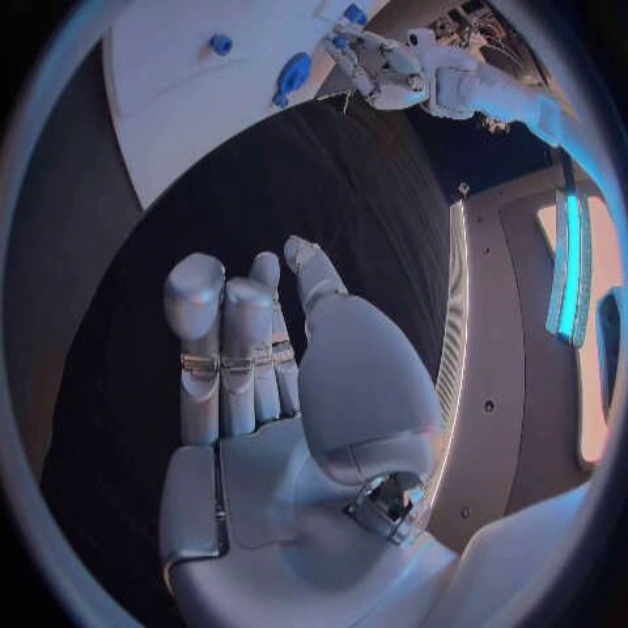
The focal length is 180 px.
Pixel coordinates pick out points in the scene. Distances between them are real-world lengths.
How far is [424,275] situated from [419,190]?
0.773 metres

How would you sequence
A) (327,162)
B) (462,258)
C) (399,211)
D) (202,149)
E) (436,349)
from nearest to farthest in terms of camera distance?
(202,149) < (327,162) < (399,211) < (436,349) < (462,258)

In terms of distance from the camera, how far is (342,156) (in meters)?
0.831

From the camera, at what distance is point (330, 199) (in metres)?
0.767

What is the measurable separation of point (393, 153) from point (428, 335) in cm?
131.7

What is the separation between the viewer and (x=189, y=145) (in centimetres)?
12.9

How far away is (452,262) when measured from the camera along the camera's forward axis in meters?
1.944

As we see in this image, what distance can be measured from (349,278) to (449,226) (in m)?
2.556

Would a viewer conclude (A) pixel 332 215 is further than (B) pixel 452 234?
No

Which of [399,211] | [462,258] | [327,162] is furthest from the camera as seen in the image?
[462,258]

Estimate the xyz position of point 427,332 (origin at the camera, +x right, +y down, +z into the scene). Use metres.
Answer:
(1.014, 0.134, 1.326)

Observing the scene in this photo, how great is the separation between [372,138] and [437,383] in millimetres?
1848

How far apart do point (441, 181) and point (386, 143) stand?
1.992m

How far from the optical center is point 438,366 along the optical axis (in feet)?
4.955

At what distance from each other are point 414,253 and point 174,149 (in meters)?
1.501

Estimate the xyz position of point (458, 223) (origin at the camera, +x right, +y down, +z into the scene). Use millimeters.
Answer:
(2409, -1177, 2112)

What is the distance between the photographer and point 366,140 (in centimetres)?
98.4

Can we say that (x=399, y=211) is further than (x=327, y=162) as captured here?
Yes

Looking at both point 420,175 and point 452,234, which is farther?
point 452,234

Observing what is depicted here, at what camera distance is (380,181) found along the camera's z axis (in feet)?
3.353

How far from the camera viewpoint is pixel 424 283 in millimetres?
1330

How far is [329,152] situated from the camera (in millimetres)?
775

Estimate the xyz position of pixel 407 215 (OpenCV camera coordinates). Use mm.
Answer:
(789, -638, 1216)
